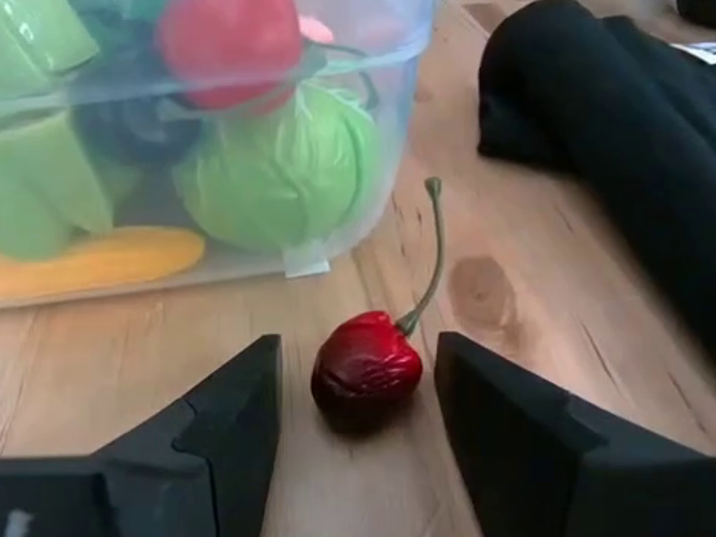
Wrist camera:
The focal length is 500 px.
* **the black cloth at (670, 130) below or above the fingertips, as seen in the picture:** above
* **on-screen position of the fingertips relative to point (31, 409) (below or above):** above
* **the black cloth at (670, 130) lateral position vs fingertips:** right 86 mm
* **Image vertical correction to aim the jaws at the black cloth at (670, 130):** up
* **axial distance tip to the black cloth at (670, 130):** 45 mm
